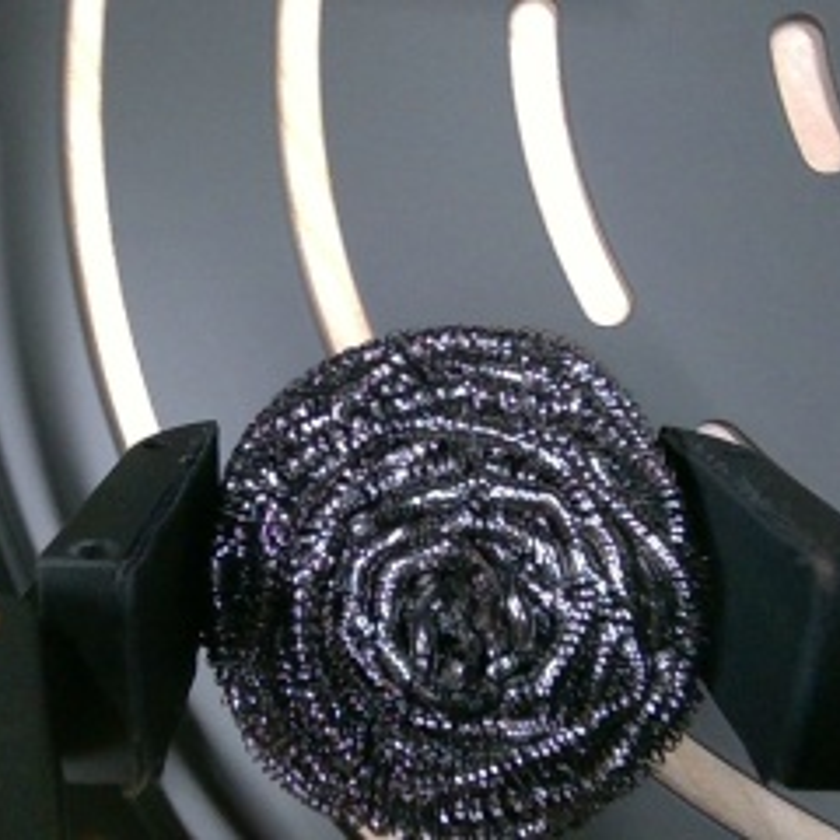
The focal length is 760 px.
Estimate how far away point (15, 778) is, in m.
0.048
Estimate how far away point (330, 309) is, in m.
0.127
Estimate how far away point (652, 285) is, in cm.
11.9
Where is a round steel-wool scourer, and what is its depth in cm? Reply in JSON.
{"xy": [456, 638], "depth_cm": 6.6}
